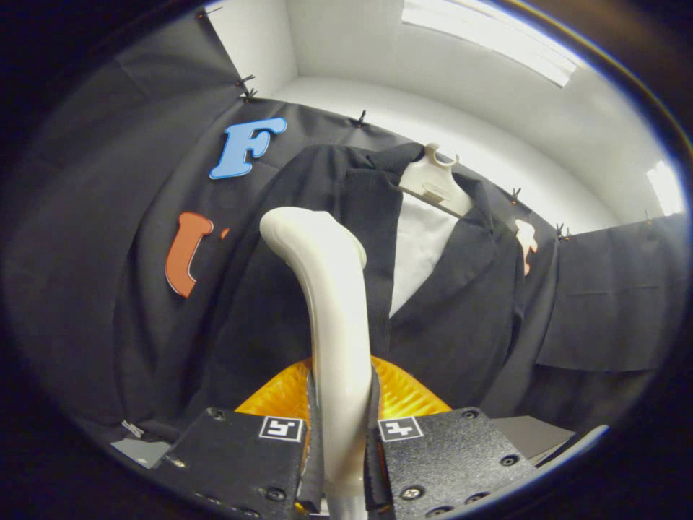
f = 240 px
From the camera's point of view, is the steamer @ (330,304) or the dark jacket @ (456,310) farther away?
the dark jacket

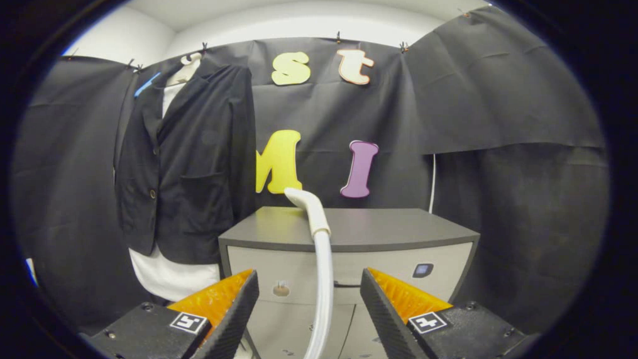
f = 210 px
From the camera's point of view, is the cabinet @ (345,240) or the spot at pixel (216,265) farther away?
the spot at pixel (216,265)

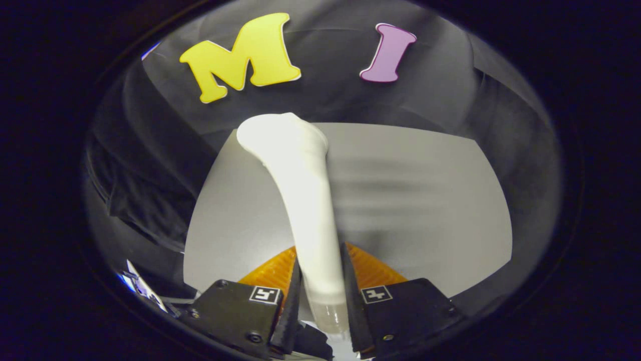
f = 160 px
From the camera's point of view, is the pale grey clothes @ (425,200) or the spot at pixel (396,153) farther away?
the spot at pixel (396,153)

